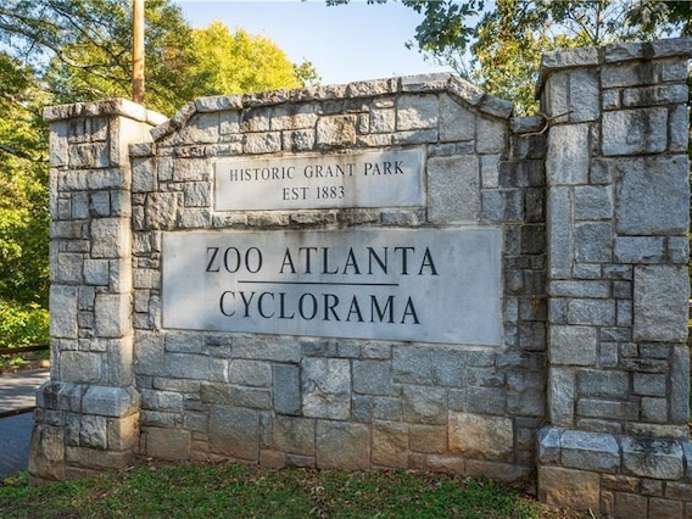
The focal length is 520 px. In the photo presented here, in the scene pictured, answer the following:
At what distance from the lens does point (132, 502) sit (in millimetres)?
3535

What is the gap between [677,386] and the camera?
2.95 m

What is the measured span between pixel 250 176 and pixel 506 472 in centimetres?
280

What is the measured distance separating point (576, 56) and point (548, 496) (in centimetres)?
268

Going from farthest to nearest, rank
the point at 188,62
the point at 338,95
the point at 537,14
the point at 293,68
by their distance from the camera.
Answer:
the point at 293,68 → the point at 188,62 → the point at 537,14 → the point at 338,95

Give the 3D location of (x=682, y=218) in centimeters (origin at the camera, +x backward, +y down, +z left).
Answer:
(-296, -24, -196)

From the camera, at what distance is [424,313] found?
3571 mm

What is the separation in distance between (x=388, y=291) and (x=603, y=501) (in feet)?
6.05

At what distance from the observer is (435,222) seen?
3.55m

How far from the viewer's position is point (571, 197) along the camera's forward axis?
3.14 metres

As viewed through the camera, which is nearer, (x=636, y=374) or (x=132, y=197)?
(x=636, y=374)

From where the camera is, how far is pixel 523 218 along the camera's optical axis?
337 centimetres

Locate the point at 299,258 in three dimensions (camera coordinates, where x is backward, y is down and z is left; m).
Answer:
(-3.90, 0.00, 0.35)

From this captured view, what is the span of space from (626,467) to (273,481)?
2.29 m

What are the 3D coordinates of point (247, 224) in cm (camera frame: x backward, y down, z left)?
(-402, -27, 76)

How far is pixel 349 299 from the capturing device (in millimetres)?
3765

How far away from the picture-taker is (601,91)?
122 inches

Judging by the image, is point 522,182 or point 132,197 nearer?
point 522,182

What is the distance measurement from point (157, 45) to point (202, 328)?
328 inches

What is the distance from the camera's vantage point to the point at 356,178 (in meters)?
3.74

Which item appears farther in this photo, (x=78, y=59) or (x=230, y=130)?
(x=78, y=59)

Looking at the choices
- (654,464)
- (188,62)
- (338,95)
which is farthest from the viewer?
(188,62)

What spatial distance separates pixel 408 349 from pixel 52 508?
269cm
